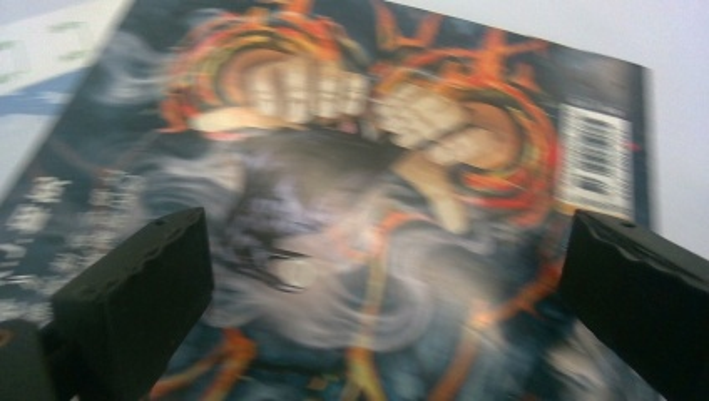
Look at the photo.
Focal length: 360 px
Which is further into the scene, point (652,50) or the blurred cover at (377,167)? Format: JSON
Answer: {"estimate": "point (652,50)"}
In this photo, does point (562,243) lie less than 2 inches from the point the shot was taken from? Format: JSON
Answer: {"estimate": false}
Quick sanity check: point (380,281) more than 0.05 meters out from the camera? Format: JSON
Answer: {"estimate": true}
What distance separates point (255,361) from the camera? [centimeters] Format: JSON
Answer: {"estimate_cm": 8.9}
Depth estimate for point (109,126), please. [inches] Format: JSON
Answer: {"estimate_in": 4.4}
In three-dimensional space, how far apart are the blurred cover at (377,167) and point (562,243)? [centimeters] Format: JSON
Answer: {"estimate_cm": 5.6}
